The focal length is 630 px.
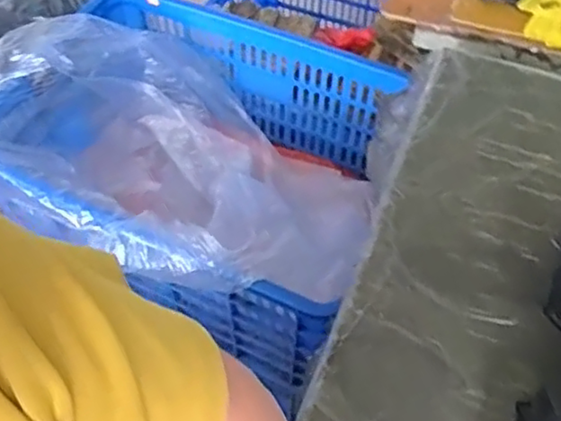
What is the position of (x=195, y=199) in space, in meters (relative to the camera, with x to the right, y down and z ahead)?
(-0.150, -0.019, 1.101)

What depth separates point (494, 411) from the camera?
1.565 feet

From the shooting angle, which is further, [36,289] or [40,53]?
[40,53]

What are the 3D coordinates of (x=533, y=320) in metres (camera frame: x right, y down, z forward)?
(0.198, 0.086, 0.510)

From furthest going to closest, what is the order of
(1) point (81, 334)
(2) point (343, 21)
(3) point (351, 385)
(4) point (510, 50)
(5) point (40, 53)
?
(2) point (343, 21) → (5) point (40, 53) → (4) point (510, 50) → (3) point (351, 385) → (1) point (81, 334)

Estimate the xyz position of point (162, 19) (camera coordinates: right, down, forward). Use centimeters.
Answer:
(-19.5, -31.7, 101.8)

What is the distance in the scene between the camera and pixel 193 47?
3.463ft

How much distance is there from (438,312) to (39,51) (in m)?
0.686

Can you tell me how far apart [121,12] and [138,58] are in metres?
0.117

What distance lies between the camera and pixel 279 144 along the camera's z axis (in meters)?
1.140

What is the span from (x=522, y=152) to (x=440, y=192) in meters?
0.095

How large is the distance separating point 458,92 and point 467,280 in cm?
20.8

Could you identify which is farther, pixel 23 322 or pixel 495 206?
pixel 495 206

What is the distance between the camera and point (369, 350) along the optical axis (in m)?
0.493

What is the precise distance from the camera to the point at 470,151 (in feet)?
1.973

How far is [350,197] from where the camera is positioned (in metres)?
1.002

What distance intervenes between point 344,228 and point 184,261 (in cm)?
30.0

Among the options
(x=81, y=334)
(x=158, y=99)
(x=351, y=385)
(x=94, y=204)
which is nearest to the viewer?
(x=81, y=334)

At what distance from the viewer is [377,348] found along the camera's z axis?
1.622ft

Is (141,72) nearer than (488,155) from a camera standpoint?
No

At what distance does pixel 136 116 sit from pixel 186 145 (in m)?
0.094

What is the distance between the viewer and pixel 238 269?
2.392 ft

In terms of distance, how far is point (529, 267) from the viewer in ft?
1.762
